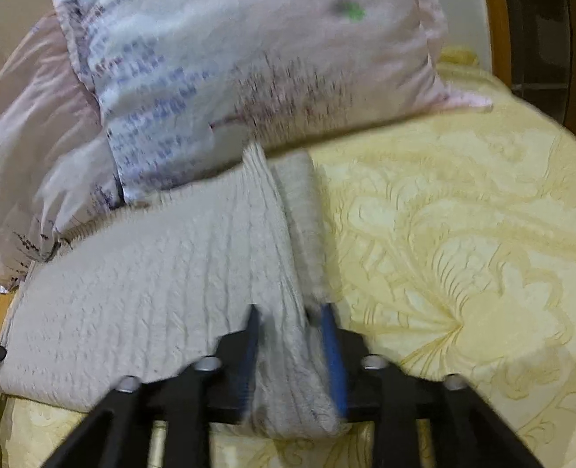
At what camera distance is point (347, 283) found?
149mm

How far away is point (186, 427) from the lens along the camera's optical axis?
4.9cm

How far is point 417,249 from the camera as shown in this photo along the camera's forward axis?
15.1cm

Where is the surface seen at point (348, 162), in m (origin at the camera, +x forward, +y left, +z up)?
(0.234, -0.054, 0.065)

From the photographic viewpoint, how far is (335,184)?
0.22m

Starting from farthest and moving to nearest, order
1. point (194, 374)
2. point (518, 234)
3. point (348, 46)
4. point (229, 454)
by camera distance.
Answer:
point (348, 46), point (518, 234), point (229, 454), point (194, 374)

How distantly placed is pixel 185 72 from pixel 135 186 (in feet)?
0.47

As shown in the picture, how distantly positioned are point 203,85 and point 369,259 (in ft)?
0.69

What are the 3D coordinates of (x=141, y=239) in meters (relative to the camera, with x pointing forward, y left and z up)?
(0.214, 0.129, -0.004)

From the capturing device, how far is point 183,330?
134 mm

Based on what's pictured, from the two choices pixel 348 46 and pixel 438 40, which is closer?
pixel 348 46

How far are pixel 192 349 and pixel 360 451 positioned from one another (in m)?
0.10

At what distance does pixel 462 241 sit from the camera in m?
0.14

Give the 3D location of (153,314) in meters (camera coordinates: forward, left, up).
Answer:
(0.148, 0.084, -0.049)

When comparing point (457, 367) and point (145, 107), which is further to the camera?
point (145, 107)

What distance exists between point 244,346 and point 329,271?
0.277 feet

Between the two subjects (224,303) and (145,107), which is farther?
(145,107)

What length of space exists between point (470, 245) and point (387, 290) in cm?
6.4

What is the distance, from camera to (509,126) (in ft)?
0.70

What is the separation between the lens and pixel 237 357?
8.1 centimetres

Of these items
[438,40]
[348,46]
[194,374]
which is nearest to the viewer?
[194,374]

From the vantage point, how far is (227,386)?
0.07 meters
